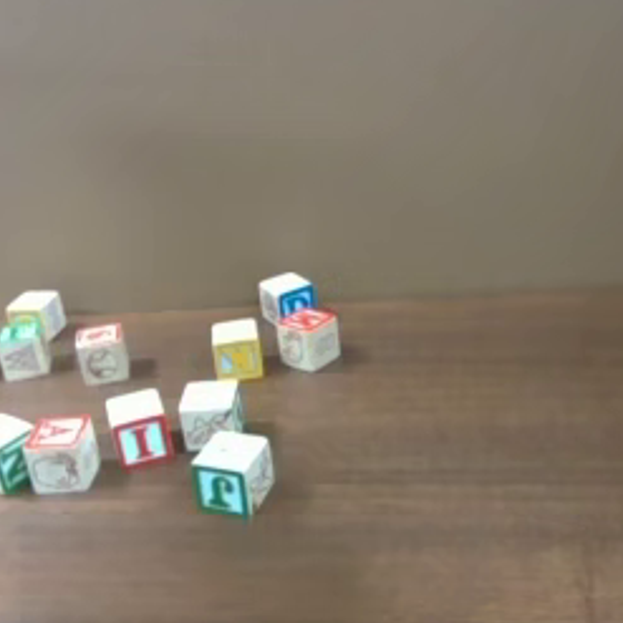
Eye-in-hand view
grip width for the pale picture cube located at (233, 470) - 4 centimeters
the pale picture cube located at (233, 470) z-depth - 40 centimeters
